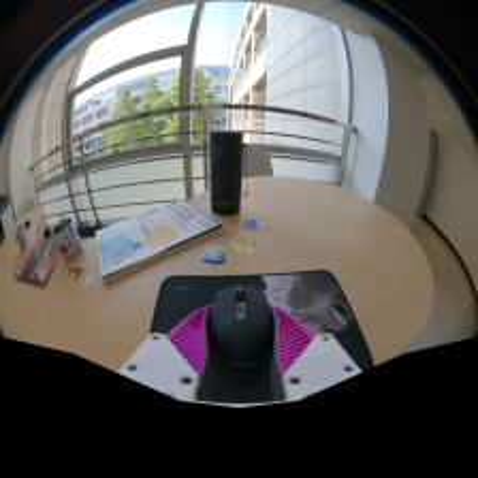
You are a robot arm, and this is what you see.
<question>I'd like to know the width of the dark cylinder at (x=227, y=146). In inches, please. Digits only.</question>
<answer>2.6</answer>
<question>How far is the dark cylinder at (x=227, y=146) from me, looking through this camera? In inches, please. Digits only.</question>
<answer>15.2</answer>
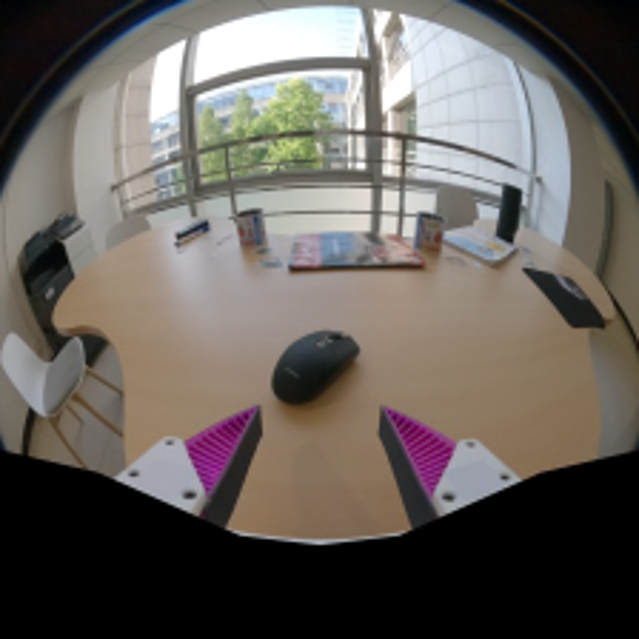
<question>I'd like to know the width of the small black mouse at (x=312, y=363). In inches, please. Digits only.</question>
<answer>2.2</answer>
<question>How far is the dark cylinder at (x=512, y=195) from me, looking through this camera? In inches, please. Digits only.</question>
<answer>21.9</answer>
